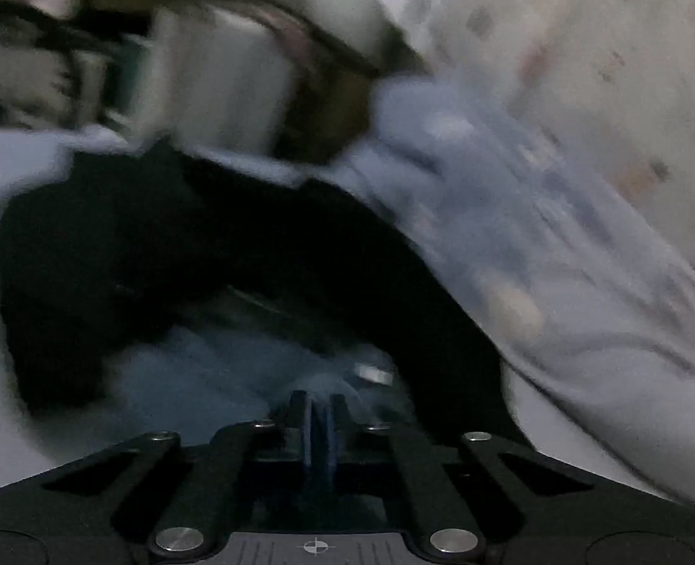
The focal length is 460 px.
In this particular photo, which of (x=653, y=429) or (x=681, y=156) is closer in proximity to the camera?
(x=653, y=429)

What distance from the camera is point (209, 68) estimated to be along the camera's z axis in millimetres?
1007

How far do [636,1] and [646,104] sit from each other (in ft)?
0.993

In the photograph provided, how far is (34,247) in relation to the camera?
32.4 cm

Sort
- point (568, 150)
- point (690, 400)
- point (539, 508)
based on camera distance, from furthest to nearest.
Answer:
point (568, 150) → point (690, 400) → point (539, 508)

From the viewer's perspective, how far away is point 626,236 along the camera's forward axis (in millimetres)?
723

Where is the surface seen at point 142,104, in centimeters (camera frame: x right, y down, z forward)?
(-55.2, -49.1, 112.9)

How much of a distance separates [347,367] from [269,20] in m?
0.956

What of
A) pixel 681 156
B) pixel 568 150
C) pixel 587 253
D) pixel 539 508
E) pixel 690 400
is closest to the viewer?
pixel 539 508

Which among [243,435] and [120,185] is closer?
[243,435]

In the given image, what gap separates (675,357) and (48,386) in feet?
2.416

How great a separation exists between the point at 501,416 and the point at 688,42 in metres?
1.090

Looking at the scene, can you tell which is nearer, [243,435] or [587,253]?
[243,435]

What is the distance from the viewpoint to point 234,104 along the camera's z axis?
3.583 ft

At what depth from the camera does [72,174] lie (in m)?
0.419

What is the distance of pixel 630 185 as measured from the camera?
3.294 ft

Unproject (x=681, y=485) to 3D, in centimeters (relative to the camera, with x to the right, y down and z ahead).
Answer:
(45.9, 27.0, 47.2)

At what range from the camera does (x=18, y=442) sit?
0.805ft

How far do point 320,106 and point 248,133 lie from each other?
0.743 feet

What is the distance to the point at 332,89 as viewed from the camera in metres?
1.240

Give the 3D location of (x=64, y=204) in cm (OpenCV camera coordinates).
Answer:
(-26.3, -7.5, 37.7)

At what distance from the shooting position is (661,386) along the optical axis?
0.509 metres

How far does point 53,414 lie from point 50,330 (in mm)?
60
